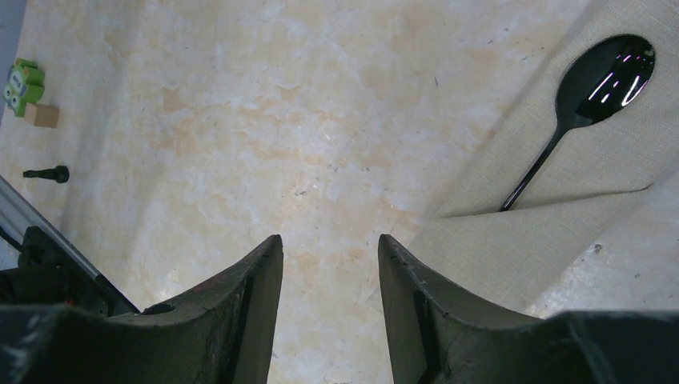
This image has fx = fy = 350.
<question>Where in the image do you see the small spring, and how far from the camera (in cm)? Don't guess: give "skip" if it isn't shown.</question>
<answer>skip</answer>
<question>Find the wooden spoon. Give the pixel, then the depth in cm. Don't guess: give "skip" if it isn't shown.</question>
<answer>skip</answer>
<question>Sideways distance, fingertips to the black spoon at (605,77), in cm? Don't guess: give "skip" if it isn't shown.</question>
<answer>16.0 cm right</answer>
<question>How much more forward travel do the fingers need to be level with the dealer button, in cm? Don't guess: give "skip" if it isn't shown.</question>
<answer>skip</answer>
